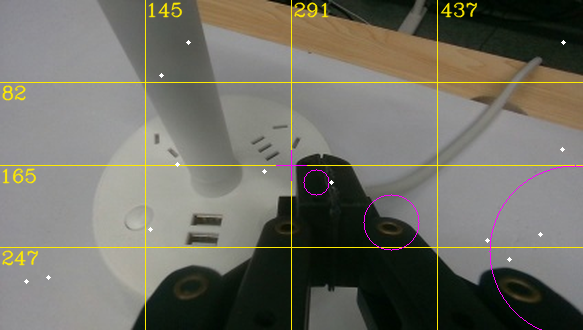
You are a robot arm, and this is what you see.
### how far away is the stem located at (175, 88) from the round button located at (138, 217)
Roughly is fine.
The distance separating the round button located at (138, 217) and the stem located at (175, 88) is roughly 0.07 meters.

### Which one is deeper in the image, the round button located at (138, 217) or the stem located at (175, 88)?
Comparing the round button located at (138, 217) and the stem located at (175, 88), the more distant object is the round button.

